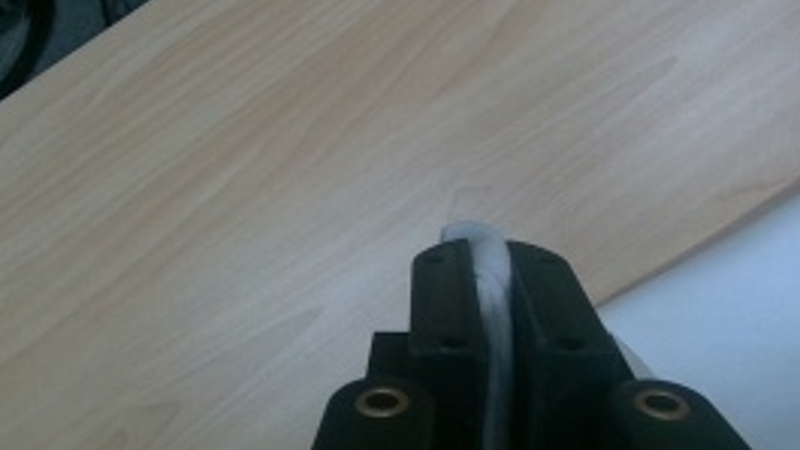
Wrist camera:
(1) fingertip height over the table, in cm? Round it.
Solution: 14
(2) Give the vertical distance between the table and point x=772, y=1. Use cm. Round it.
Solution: 0
